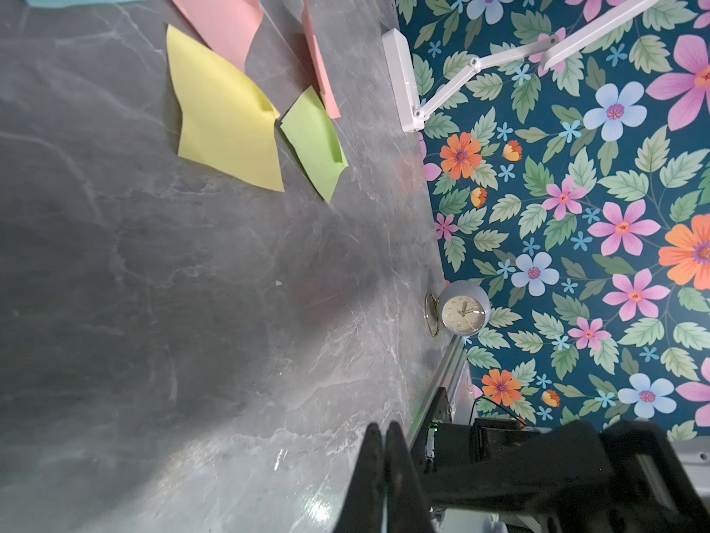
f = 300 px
Toward the green page at <307, 125>: must the small round clock at <461, 308> shift left or right in the frame?
A. right
B. left
B.
i'm wondering: would 61 centimeters forward take the fingertips past the small round clock at <461, 308>?
A. Yes
B. No
A.
For the green page at <307, 125> to reach the small round clock at <461, 308>, which depth direction relative to the camera is needed: farther or closer?
A. closer
B. farther
B.
Please state whether the small round clock at <461, 308> is down or up from the green page at <307, 125> in the image frame.
A. down
B. up
A.
